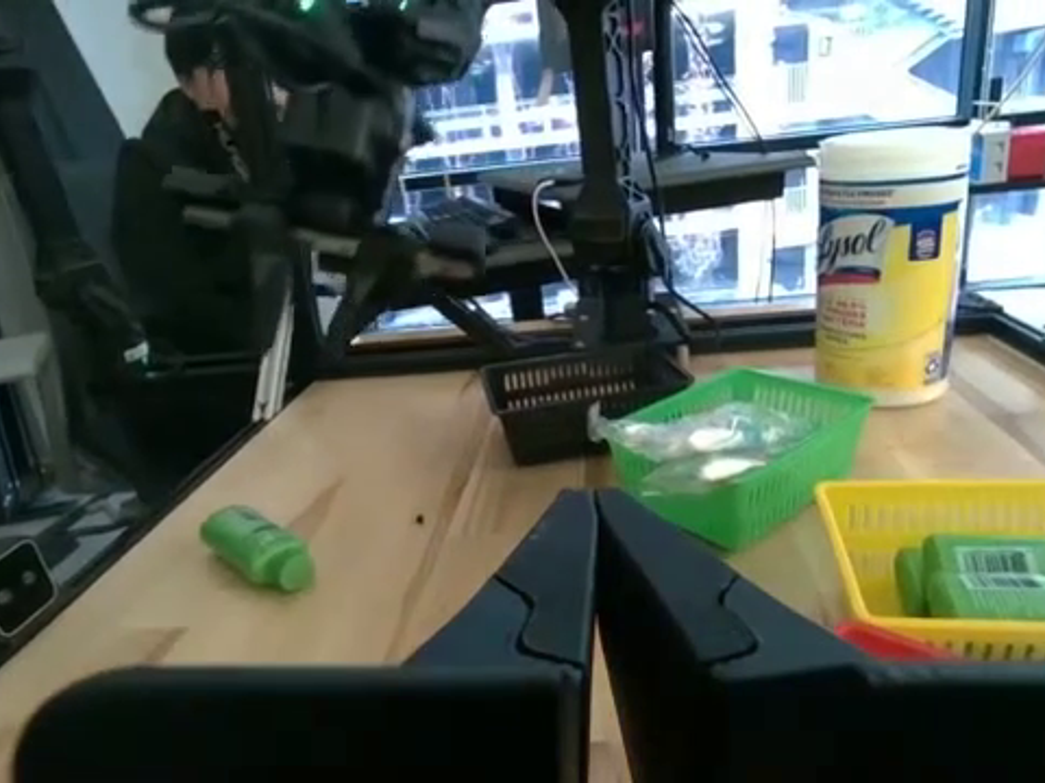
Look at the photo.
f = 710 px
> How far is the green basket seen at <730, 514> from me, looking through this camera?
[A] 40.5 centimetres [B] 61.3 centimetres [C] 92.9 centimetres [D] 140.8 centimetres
A
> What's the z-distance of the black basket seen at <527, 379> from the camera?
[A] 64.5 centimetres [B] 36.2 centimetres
A
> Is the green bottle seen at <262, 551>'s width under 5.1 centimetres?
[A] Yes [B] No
A
